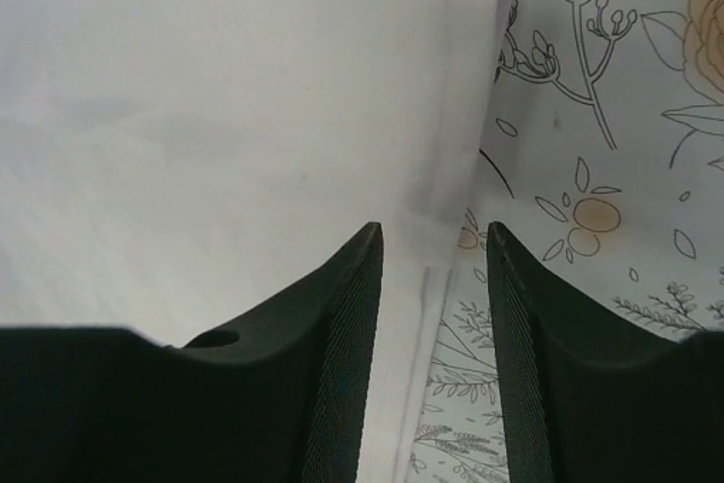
1. Looking down from my wrist, is the white fabric at column 187, row 147 off to my left?
[A] Yes
[B] No
A
2. How far ahead of the fingertips, along the gripper's axis, is the white fabric at column 187, row 147?
[A] 2 in
[B] 3 in
A
